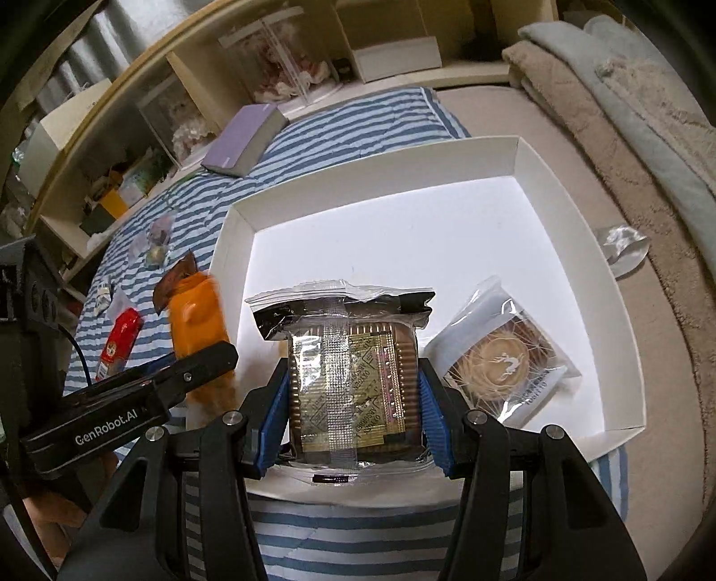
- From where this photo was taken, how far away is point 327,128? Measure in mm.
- 334 millimetres.
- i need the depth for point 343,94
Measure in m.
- 0.391 metres.
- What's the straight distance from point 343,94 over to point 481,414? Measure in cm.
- 50.6 centimetres.
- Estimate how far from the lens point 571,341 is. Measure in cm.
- 14.7 centimetres.
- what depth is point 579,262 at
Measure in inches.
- 5.8 inches.
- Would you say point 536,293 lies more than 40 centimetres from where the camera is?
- No.
